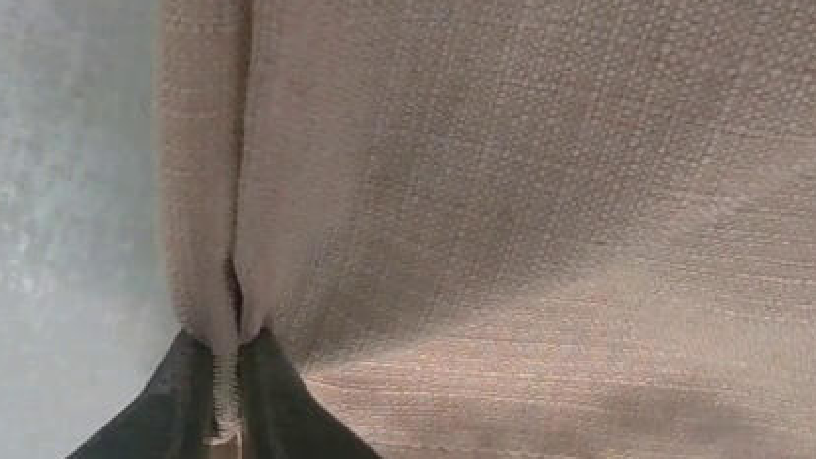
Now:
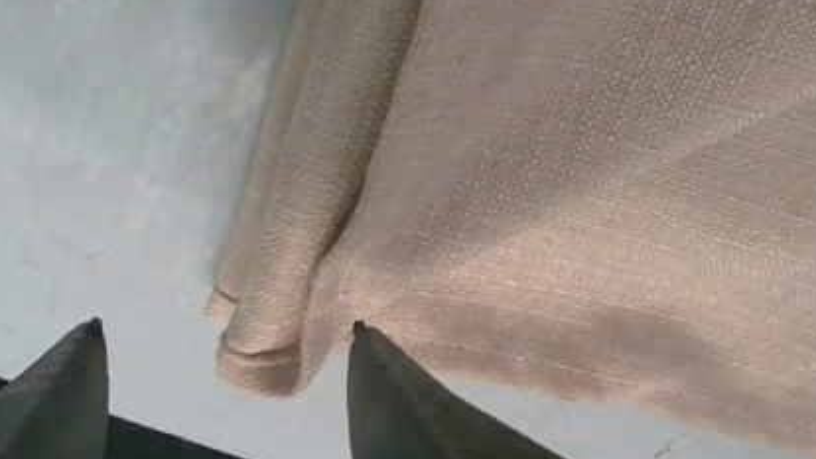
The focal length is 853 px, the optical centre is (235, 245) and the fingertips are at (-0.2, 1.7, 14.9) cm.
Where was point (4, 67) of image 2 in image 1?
out of view
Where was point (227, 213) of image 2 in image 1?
[68, 318]
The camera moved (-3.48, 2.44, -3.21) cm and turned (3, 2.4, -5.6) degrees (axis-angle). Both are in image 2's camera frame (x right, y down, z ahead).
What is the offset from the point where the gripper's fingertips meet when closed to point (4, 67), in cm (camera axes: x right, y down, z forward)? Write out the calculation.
Same point in image 1: out of view, so can't triangulate
Depth ~ 15.8 cm
Right of the camera = (x - centre x) * depth / focal length = (4 - 235) * 15.8 / 853 = -4.3 cm
Down from the camera = (y - centre y) * depth / focal length = (67 - 245) * 15.8 / 853 = -3.3 cm
Offset = (right, down, depth) - fingertips = (-4.3, -3.3, 15.8) - (-0.2, 1.7, 14.9) = (-4.1, -5.0, 0.9) cm
Would closing now pinch that exact spot? no
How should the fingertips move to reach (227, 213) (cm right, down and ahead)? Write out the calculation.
Same point in image 1: (68, 318)
Lens distortion: small
Without the rotation = (68, 318) rotated by (-3, -2.4, 5.6) degrees = (21, 345)
Parallax in x = 21 - 227 = -206 px
Pixels from centre = 21 - 235 = -214 px
Depth = (focal length * move right - pixels from centre * move ahead) / parallax = (853 * (-3.48) - (-214) * (-3.21)) / (-206) = (-2968.44 - 686.94) / (-206) = -3655.38 / (-206) = 17.7 cm
Right of the camera = (x - centre x) * depth / focal length = (227 - 235) * 17.7 / 853 = -0.2 cm
Down from the camera = (y - centre y) * depth / focal length = (213 - 245) * 17.7 / 853 = -0.7 cm
Offset = (right, down, depth) - fingertips = (-0.2, -0.7, 17.7) - (-0.2, 1.7, 14.9) = (0.0, -2.4, 2.8) cm
Would closing now pinch that exact spot? no
